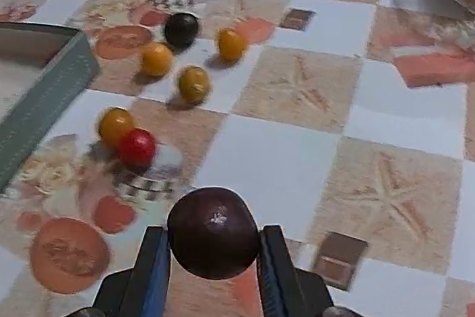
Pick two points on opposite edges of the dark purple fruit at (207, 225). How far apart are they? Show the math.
Actual span: about 2.8 cm
Edges: (190, 191), (233, 277)
Apparent span = sqrt((233 - 190)^2 + (277 - 191)^2) = 96 px
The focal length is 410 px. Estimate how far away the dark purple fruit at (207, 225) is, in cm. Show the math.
Distance from the camera = focal length * actual span / apparent span = 410 * 2.8 / 96 = 12.0 cm
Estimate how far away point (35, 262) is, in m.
0.200
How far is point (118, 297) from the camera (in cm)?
8.8
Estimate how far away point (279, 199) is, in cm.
19.3
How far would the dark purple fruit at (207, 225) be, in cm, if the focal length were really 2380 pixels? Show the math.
Distance from the camera = focal length * actual span / apparent span = 2380 * 2.8 / 96 = 69.4 cm
